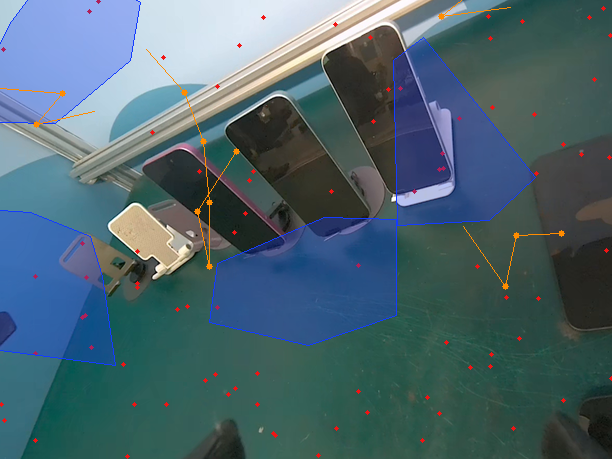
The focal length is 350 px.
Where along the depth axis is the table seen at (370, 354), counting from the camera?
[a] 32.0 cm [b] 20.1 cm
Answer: [a]
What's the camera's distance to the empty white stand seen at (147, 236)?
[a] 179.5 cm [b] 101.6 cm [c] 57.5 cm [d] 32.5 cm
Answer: [c]
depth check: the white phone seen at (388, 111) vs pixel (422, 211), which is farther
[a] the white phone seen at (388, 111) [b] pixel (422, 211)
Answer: [b]
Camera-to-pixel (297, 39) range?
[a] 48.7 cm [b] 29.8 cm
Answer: [a]
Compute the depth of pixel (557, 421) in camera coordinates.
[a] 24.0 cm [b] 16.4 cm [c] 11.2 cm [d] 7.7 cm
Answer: [d]
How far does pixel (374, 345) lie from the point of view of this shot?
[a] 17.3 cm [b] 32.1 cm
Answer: [b]
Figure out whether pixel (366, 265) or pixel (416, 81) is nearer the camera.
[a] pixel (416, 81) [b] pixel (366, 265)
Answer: [a]
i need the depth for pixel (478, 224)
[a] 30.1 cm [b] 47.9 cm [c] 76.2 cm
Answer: [a]
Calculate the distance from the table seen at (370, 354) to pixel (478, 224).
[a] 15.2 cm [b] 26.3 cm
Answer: [a]
